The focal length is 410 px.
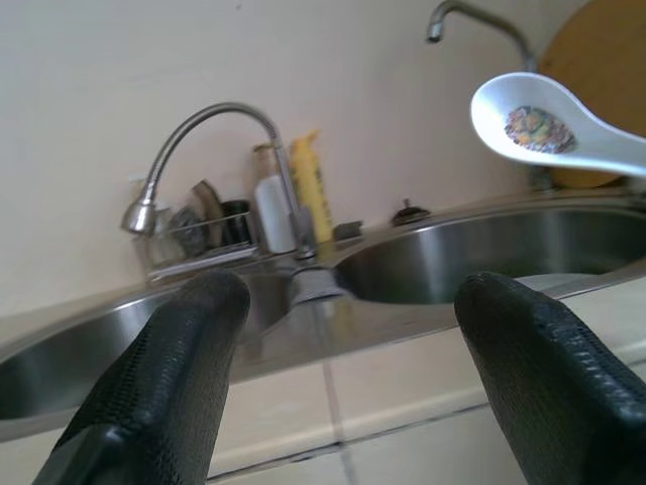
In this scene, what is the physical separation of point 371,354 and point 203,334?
213mm

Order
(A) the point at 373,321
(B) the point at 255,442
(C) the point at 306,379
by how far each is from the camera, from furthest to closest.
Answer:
1. (A) the point at 373,321
2. (C) the point at 306,379
3. (B) the point at 255,442

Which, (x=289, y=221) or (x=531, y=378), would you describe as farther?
(x=289, y=221)

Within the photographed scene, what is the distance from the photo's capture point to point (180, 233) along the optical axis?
68.3 centimetres

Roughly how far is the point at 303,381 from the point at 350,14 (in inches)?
27.65

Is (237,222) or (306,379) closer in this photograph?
(306,379)

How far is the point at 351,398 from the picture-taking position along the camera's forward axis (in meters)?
0.23

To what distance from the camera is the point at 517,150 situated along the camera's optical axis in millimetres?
207

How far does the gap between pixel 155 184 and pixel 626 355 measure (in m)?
0.50

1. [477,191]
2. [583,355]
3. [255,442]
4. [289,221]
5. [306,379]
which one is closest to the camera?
[583,355]

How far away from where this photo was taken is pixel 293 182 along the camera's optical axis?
0.65 meters

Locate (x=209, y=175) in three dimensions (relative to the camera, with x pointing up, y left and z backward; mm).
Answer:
(117, 208, -731)

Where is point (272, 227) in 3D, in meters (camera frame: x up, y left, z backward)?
(0.022, 0.092, -0.698)

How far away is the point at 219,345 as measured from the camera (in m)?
0.08

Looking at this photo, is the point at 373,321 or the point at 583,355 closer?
the point at 583,355

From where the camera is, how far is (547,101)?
208 millimetres

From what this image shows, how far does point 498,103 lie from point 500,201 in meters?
0.56

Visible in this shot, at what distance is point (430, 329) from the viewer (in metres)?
0.29

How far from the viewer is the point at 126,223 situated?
49.0 cm

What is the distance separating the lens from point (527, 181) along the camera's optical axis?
0.80 meters

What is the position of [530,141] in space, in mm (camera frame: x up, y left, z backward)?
(50, -104, -208)

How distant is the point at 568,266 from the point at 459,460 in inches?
18.14

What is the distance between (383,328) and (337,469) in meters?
0.12
